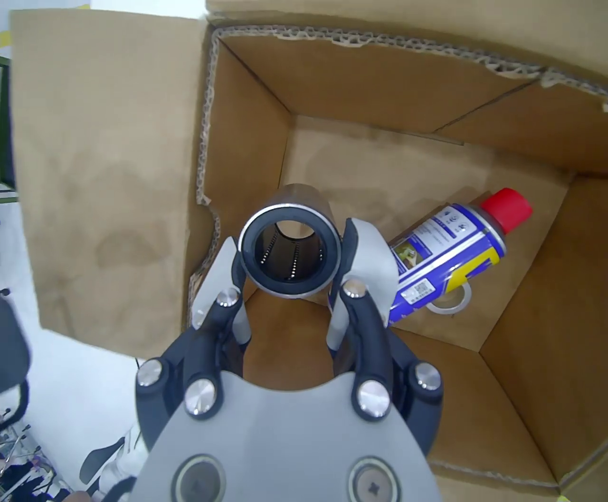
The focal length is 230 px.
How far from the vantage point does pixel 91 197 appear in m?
0.134

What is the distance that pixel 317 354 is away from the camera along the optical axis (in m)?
0.227

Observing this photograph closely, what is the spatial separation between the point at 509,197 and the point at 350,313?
197 millimetres

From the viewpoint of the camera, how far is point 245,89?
5.72 inches

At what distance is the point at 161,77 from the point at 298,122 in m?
0.159

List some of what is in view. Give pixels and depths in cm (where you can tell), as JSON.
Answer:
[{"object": "spray can", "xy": [447, 256], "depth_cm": 18.4}, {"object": "small grey ring", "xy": [453, 304]}, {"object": "box", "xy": [380, 84], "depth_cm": 12.9}, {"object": "shiny metal tube", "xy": [289, 246], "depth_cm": 15.2}, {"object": "red cap", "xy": [506, 210], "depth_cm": 17.8}]

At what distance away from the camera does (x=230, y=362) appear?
0.076 m

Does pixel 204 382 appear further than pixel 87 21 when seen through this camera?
No

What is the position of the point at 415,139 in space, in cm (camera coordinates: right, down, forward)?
(12.1, -10.3, 22.1)

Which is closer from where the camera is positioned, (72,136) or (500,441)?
(72,136)

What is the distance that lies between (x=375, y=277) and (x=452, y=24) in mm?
103

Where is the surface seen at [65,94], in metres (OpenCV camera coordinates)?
(-0.129, -0.083, 0.116)

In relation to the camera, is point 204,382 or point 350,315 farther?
point 350,315

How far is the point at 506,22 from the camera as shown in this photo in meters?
0.071

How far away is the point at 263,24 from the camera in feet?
0.323

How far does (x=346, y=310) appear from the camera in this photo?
8.4 centimetres

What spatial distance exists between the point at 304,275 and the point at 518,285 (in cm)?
27.3

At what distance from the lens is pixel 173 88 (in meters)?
0.112
